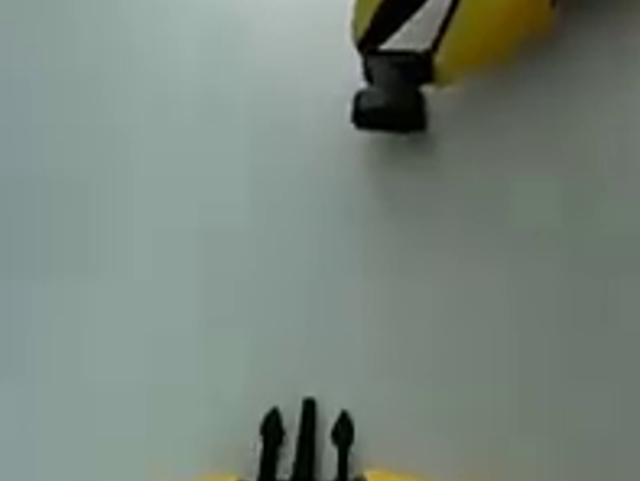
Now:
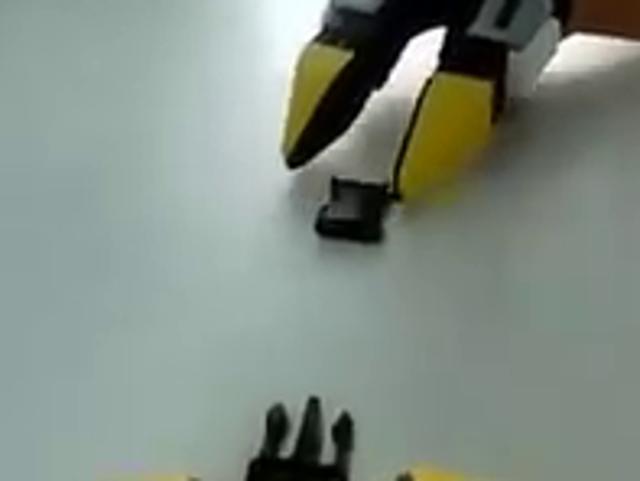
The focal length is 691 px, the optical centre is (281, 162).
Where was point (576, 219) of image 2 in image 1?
[598, 110]
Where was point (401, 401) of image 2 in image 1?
[432, 350]
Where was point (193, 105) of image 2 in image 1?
out of view
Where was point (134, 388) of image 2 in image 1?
[153, 351]
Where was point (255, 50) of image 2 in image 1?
out of view
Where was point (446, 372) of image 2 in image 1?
[476, 311]
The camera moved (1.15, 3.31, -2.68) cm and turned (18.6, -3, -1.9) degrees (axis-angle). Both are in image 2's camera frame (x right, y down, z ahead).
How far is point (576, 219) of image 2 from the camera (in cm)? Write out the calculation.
In image 1: (598, 110)
Lens distortion: too large to triangulate
Depth: about 22.3 cm
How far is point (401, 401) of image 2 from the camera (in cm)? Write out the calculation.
In image 1: (432, 350)
Lens distortion: too large to triangulate
Depth: about 15.3 cm
